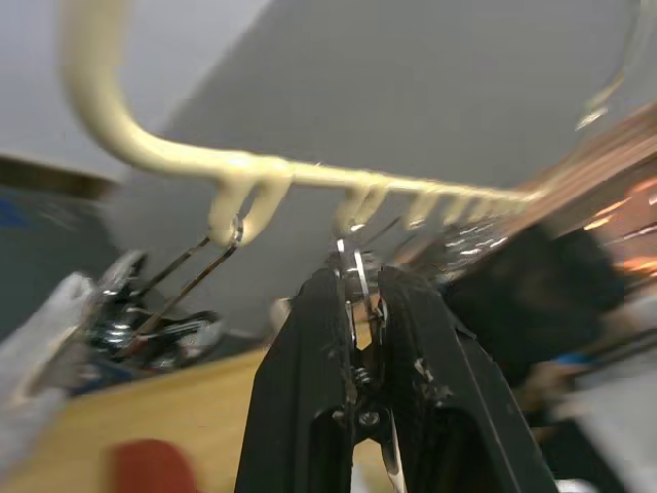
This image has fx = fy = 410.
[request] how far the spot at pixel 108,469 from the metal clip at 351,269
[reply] 240 mm.
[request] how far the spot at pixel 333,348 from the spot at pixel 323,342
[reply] 2 mm.
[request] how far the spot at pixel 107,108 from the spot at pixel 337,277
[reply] 64 mm.
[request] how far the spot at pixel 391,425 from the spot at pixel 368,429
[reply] 4 mm.
